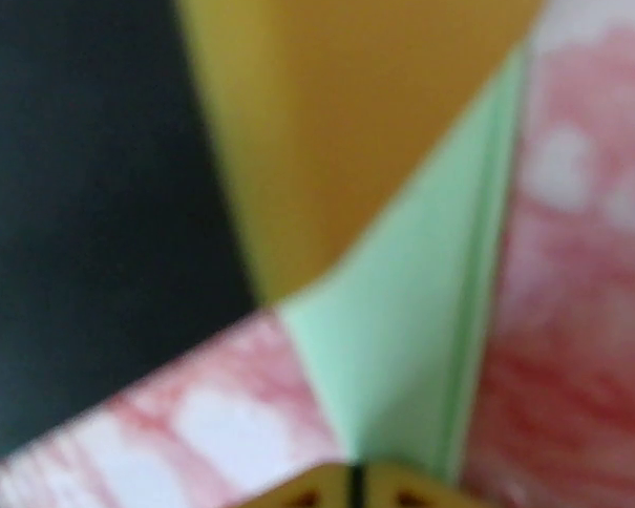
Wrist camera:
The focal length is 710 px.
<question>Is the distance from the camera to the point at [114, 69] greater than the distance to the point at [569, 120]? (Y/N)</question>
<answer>N</answer>
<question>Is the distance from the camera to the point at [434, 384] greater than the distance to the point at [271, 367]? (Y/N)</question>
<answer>N</answer>
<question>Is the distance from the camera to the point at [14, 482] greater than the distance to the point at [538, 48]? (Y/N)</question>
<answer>Y</answer>
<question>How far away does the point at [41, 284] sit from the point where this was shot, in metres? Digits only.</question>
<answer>0.040</answer>
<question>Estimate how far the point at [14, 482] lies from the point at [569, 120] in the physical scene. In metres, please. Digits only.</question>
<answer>0.319</answer>
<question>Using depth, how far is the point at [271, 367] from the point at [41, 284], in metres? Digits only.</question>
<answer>0.074</answer>
